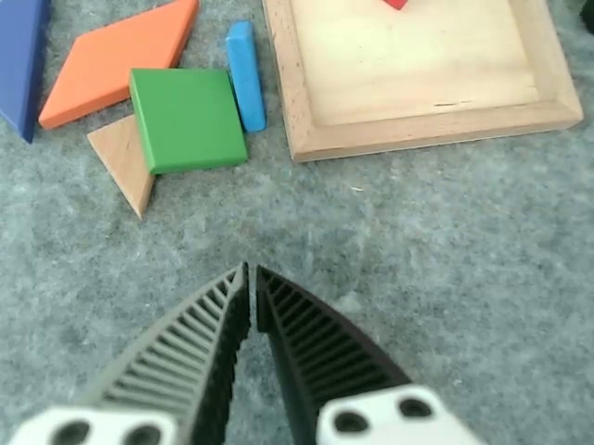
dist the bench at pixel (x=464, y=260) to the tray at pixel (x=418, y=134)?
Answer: 5.2 cm
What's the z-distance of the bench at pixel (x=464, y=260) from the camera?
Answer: 16.3 cm
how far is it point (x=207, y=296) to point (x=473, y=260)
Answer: 10.6 cm
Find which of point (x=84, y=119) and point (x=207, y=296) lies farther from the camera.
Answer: Point (x=84, y=119)
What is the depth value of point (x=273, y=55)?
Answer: 16.6 cm
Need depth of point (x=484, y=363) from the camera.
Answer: 15.9 cm
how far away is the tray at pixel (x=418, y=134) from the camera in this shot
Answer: 16.2 cm
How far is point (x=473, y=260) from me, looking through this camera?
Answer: 16.4 cm
